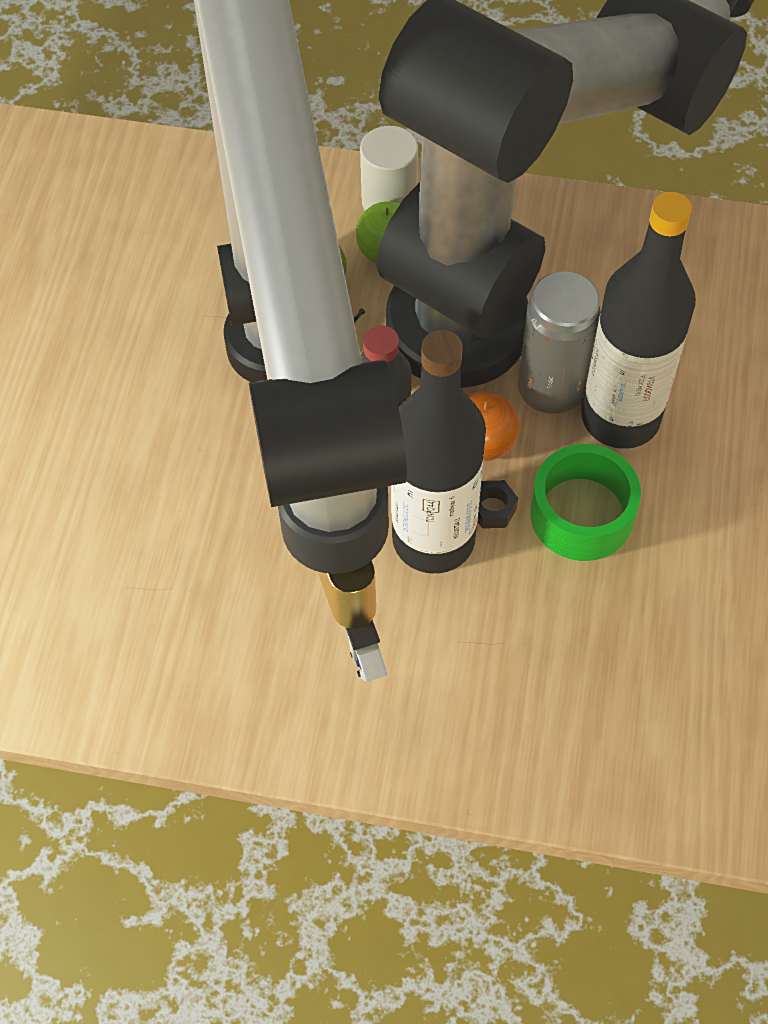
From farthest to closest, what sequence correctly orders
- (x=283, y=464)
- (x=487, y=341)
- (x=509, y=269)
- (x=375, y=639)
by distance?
(x=487, y=341) > (x=509, y=269) > (x=375, y=639) > (x=283, y=464)

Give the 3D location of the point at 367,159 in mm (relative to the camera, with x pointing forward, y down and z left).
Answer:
(1467, -345, 16)

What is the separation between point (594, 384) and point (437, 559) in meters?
0.214

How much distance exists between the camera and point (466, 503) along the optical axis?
49.04 inches

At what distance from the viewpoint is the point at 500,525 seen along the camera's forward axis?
4.461 feet

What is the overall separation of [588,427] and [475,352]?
12.8cm

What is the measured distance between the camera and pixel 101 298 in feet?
4.892

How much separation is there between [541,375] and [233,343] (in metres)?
0.294

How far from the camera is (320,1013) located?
1.752m

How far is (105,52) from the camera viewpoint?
248.4 cm

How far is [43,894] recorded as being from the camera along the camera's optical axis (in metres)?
1.821

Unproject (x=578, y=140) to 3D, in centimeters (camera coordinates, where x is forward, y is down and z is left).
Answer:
(238.4, -59.2, -31.0)

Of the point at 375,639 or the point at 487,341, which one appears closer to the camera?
the point at 375,639

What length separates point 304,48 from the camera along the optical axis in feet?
8.150

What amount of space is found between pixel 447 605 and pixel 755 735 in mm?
286

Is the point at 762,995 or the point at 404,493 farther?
the point at 762,995

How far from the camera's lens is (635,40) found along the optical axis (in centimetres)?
129.5
